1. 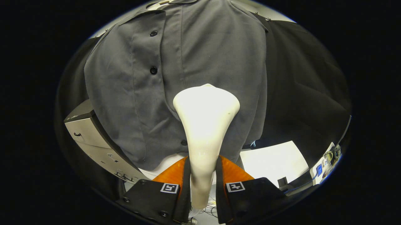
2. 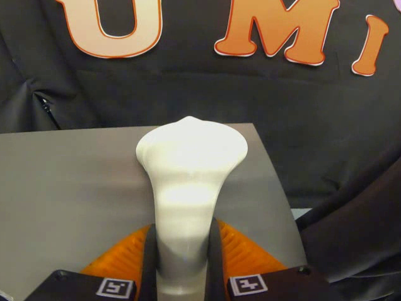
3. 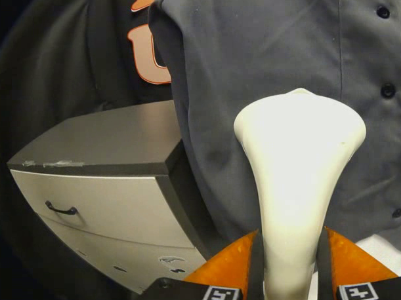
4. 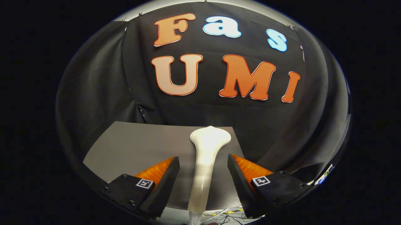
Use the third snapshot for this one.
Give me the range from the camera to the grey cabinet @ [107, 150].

36.8 cm

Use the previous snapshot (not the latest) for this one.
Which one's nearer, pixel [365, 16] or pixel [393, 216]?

pixel [365, 16]

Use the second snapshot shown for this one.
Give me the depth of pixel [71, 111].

83.4 cm

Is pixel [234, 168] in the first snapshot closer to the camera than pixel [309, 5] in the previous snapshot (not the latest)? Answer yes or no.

yes

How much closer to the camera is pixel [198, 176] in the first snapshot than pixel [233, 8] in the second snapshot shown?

34.2 cm

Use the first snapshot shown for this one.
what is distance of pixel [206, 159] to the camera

12.0 cm

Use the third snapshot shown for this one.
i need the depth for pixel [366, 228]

21.6 cm

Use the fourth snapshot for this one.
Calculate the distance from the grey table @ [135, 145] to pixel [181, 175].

21.5 cm

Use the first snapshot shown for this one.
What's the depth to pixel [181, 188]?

6.7 cm

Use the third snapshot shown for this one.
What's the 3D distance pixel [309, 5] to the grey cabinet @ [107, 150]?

38.3 cm

